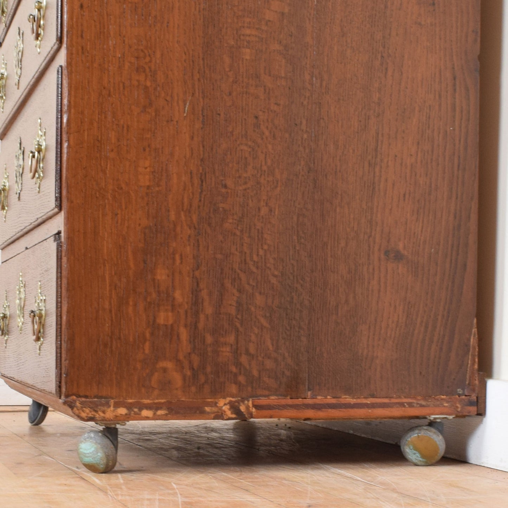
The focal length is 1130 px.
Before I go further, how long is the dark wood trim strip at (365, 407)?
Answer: 0.9 feet
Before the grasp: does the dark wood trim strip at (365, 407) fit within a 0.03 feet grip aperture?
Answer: no
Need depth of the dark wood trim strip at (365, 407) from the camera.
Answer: 4.5 feet
